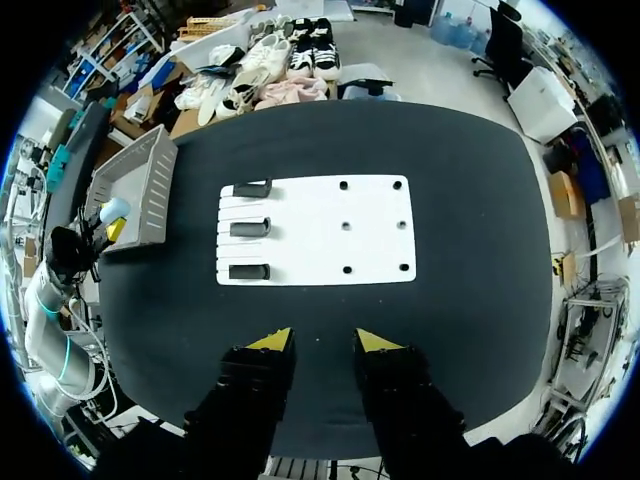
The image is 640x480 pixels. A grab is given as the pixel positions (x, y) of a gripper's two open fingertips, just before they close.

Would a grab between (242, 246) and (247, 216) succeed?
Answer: Yes

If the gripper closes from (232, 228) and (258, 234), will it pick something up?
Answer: No

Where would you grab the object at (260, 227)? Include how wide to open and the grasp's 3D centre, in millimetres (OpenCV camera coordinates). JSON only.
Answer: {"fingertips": [[255, 217], [255, 245]], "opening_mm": 41, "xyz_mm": [-101, -29, 294]}

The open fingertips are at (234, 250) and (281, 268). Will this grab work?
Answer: No

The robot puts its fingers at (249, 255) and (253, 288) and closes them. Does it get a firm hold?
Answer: Yes

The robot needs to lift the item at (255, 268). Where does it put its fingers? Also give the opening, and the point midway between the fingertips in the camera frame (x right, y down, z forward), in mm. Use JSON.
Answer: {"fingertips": [[251, 257], [252, 285]], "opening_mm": 41, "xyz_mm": [-105, 30, 291]}

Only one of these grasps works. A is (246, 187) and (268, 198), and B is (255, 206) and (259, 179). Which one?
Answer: B

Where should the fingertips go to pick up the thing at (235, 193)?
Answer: [[255, 205], [258, 180]]

